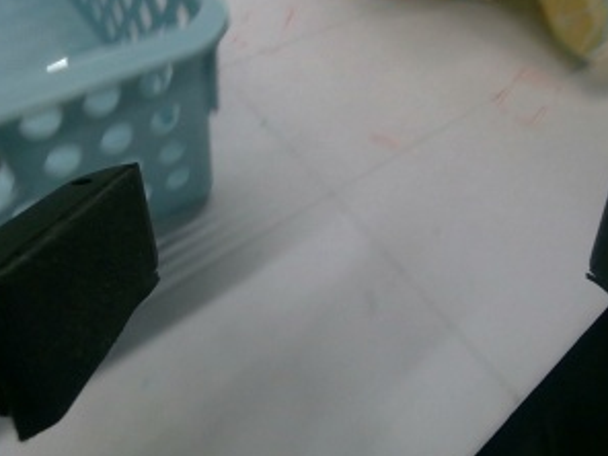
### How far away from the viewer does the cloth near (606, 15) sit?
231 mm

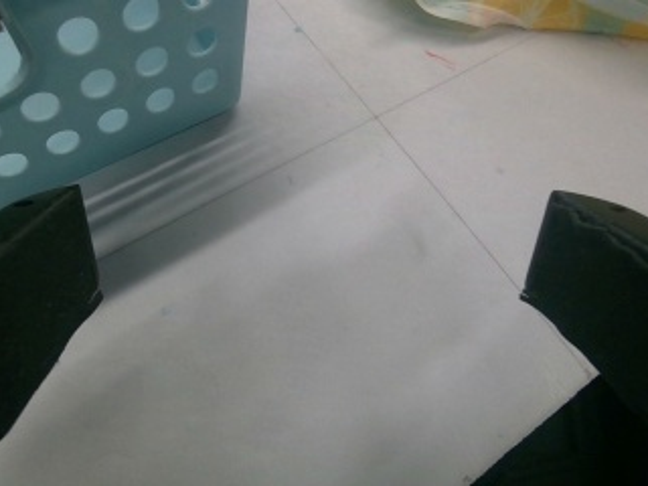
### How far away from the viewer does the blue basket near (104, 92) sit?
110 mm

